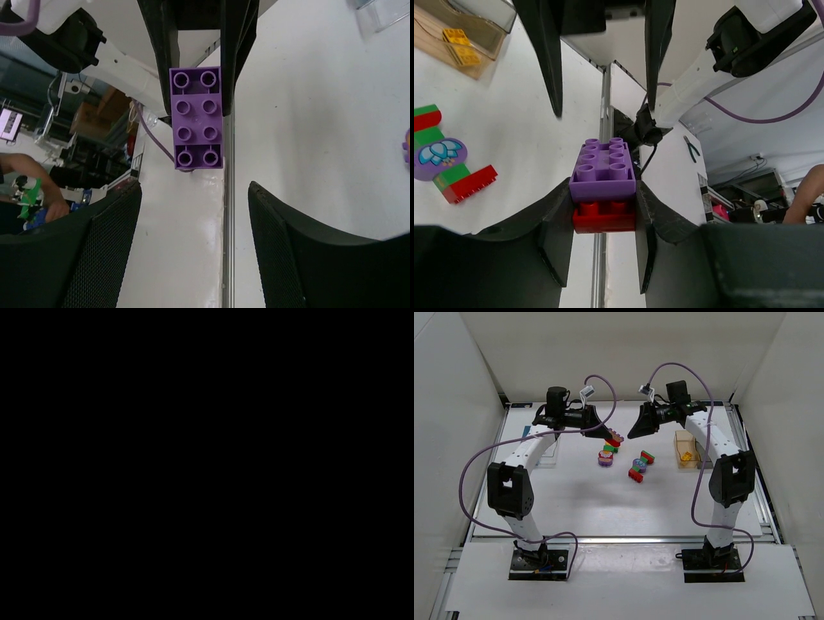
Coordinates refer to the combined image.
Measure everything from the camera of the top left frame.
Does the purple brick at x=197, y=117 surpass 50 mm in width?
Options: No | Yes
No
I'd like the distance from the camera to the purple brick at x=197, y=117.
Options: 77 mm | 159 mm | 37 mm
159 mm
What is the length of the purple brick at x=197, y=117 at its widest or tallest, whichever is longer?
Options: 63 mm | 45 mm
63 mm
